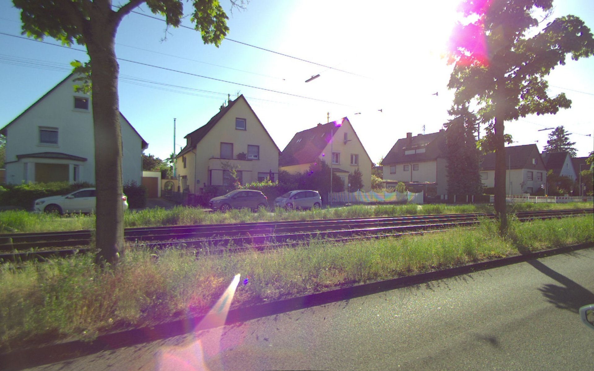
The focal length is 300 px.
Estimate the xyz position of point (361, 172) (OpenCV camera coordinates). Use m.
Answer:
(8.16, -1.97, 39.73)

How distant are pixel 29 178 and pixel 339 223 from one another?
63.4 ft

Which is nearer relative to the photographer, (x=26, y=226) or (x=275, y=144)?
(x=26, y=226)

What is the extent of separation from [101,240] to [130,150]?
21.1 metres

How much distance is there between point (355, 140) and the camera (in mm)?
39079

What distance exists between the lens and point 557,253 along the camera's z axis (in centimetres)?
724

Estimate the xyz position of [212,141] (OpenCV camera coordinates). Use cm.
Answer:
(-853, -431, 2978)

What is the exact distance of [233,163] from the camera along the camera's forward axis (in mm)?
29659

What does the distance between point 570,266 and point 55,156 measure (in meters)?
29.0

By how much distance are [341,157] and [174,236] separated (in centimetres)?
3084

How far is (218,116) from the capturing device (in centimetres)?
3015

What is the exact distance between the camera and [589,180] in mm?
68696

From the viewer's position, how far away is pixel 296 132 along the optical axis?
155 ft

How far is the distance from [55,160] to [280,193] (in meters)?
17.0

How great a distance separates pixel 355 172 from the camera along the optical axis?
1426 inches

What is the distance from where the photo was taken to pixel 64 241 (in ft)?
24.8

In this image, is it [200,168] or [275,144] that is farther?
[275,144]

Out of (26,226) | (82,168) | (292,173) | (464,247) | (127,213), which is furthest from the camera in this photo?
(292,173)

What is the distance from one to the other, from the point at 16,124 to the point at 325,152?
27908 mm

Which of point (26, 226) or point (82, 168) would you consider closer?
point (26, 226)

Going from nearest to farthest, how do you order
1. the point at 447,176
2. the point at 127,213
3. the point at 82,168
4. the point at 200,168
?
the point at 127,213 < the point at 82,168 < the point at 200,168 < the point at 447,176

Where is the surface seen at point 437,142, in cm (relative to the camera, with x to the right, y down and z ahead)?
(2213, -702, 4887)

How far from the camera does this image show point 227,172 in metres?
29.5
